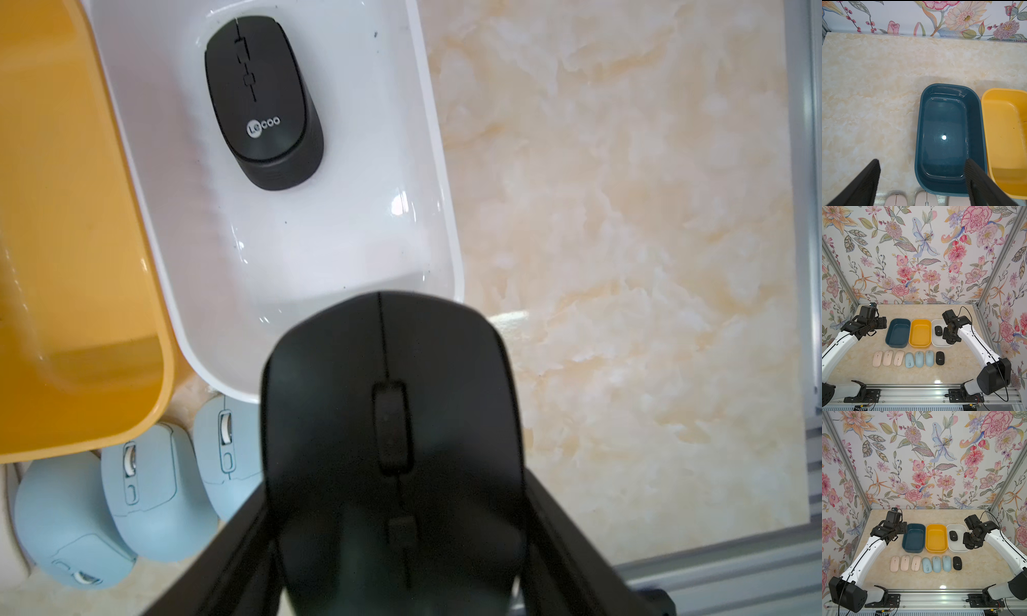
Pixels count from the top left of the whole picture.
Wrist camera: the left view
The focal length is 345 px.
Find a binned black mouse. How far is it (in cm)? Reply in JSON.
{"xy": [262, 101], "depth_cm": 20.4}
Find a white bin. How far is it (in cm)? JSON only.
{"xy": [322, 255], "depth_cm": 24.6}
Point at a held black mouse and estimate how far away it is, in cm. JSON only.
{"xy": [391, 416], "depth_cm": 7.1}
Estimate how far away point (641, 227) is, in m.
0.252
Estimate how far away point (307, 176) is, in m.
0.227
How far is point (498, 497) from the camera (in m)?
0.074
